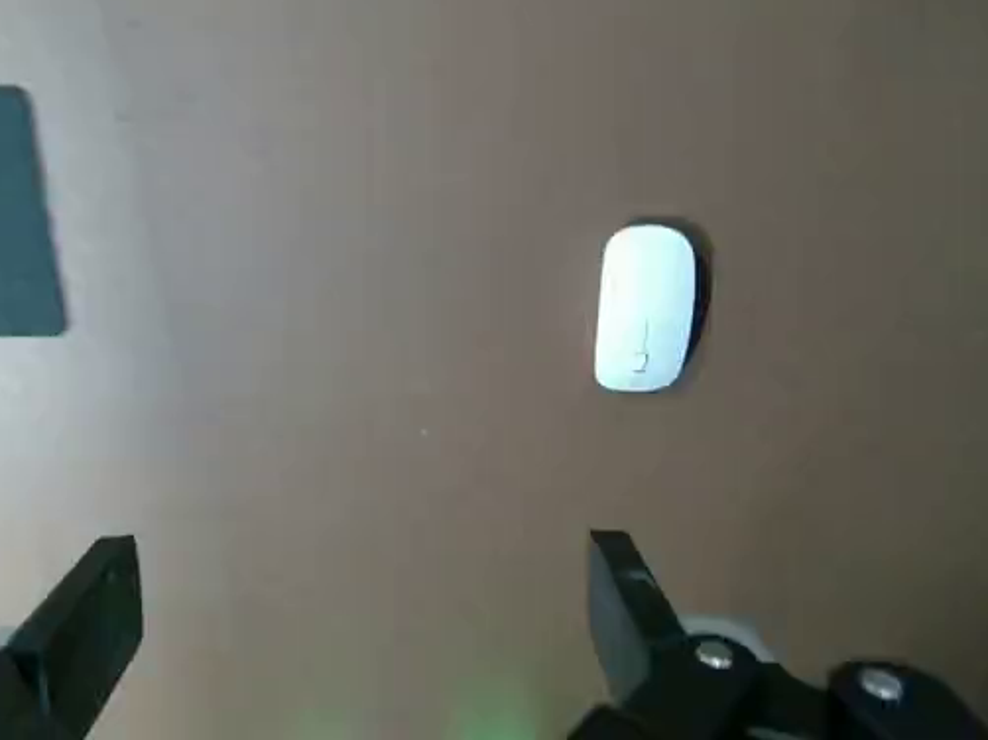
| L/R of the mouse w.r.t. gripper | right |
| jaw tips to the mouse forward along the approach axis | 0.335 m |
